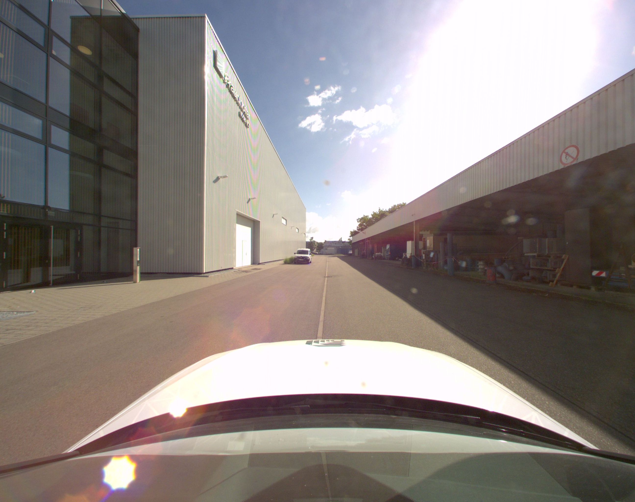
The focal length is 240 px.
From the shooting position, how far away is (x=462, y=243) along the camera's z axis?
68.9 ft

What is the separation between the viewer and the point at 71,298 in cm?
704

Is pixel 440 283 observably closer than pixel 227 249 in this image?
Yes

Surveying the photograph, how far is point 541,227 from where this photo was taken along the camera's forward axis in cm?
2422

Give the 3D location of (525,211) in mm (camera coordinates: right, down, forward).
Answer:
(17139, -3157, 20029)

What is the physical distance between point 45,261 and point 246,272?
851 cm

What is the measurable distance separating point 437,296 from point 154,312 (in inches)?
307

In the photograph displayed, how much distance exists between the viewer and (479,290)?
327 inches

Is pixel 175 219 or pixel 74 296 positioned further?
pixel 175 219

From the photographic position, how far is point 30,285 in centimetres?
956

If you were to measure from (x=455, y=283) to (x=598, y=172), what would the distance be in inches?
373

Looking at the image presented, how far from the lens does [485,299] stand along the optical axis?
678cm

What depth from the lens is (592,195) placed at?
15.1 m

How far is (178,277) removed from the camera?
12.8 m

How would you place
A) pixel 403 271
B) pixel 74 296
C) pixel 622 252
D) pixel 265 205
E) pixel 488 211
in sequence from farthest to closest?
1. pixel 265 205
2. pixel 488 211
3. pixel 403 271
4. pixel 74 296
5. pixel 622 252

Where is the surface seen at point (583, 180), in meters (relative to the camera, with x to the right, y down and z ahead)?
(14.06, -3.68, 12.78)

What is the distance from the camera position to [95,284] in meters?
9.92

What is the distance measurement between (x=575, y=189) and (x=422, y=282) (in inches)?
487

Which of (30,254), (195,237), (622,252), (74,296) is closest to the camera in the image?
(622,252)

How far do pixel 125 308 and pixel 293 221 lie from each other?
4125 cm

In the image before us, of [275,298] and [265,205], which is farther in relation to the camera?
[265,205]

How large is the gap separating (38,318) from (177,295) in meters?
2.97

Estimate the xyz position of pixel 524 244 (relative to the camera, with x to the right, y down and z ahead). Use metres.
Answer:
(8.69, -0.20, 10.19)
